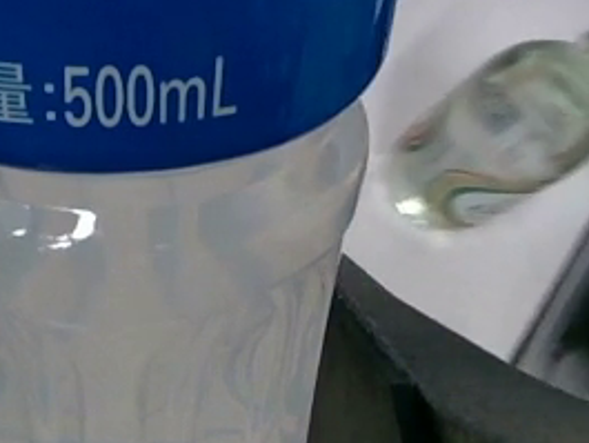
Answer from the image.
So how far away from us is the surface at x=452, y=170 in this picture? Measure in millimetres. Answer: 443
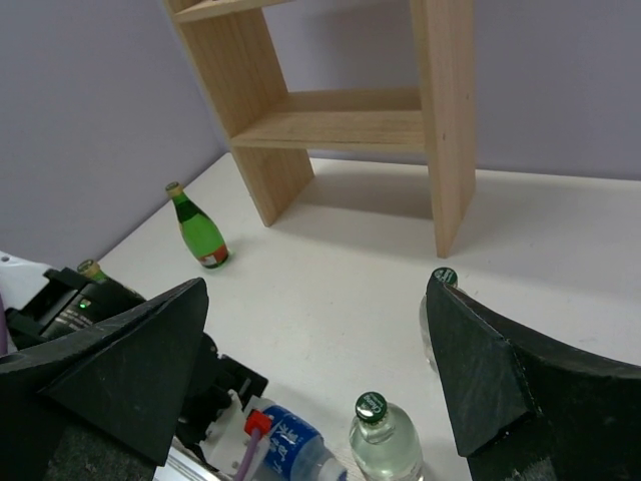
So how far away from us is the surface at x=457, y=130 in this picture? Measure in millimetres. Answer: 603
